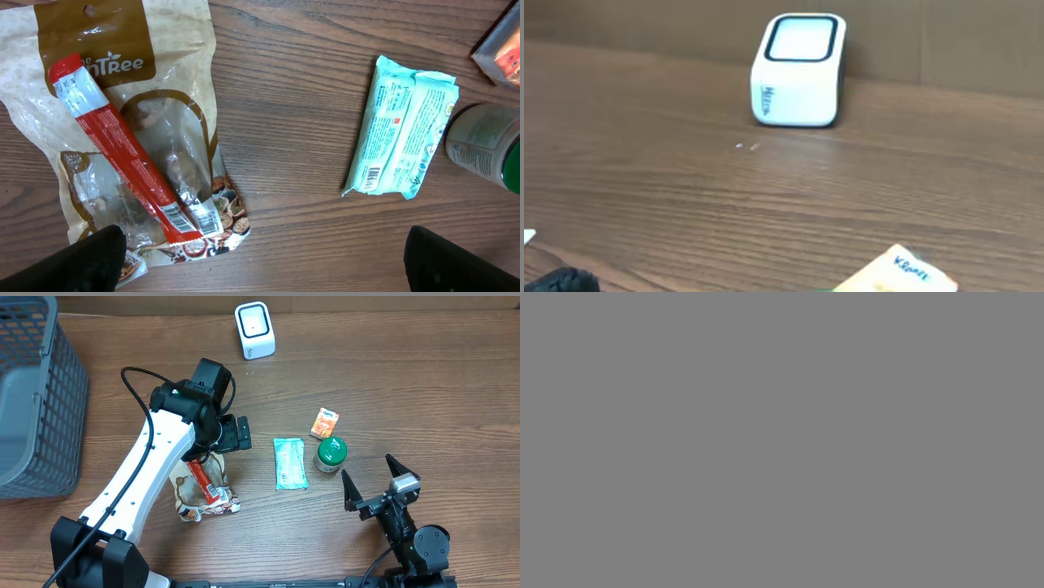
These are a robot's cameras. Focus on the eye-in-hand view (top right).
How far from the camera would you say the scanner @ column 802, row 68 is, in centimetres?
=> Roughly 53.8 cm
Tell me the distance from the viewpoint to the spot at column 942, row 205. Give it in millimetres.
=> Roughly 421 mm
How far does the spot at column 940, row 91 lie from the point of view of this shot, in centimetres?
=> Roughly 61.2 cm
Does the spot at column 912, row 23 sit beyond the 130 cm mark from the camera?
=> No
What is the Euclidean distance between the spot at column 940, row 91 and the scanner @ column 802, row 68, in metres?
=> Roughly 0.182 m
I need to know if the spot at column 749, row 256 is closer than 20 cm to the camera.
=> No
